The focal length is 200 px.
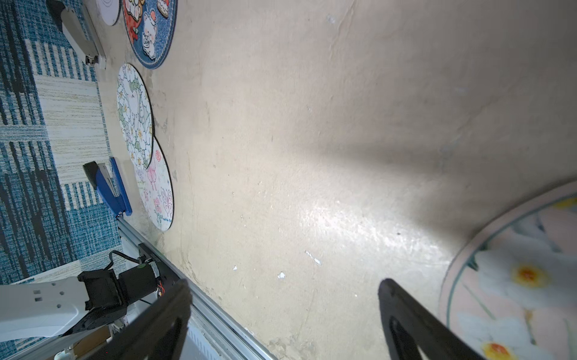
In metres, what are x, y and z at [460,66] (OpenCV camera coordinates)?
(0.085, -0.051, 0.098)

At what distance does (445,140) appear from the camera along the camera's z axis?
0.349ft

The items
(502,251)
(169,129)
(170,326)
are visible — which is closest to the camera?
(170,326)

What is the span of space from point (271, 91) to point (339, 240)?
0.416 feet

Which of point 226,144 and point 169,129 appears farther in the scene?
point 169,129

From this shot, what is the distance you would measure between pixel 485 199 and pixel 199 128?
0.873 feet

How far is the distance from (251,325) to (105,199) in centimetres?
48.6

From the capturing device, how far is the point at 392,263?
135 mm

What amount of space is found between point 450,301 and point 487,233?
0.144 feet

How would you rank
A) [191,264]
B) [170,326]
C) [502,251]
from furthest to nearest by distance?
[191,264] → [502,251] → [170,326]

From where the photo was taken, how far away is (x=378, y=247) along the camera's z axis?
13.8cm

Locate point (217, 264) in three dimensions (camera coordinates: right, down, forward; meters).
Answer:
(-0.096, 0.113, 0.287)

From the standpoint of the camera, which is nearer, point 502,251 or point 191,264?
point 502,251

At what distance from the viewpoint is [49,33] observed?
490mm

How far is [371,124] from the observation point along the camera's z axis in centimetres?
12.8

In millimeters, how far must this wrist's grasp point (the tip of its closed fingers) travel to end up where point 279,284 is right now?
127

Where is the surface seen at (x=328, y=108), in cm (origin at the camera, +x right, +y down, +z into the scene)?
(3.1, -4.7, 14.4)

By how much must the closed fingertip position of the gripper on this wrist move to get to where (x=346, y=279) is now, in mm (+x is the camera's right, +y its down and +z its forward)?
(48, 24, 64)

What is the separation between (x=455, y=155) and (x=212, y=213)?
0.25 metres

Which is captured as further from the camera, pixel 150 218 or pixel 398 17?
pixel 150 218

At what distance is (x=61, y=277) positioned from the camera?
0.57 metres

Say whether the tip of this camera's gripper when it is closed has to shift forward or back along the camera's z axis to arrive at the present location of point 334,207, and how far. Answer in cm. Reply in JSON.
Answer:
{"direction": "forward", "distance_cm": 5.9}

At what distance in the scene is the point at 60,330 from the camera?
11.92 inches

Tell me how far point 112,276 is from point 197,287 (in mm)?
190

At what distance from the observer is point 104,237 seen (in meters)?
0.64

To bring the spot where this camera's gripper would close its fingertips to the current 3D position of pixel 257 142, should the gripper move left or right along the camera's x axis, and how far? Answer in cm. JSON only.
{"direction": "left", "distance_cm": 2.7}

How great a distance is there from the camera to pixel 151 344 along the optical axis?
69mm
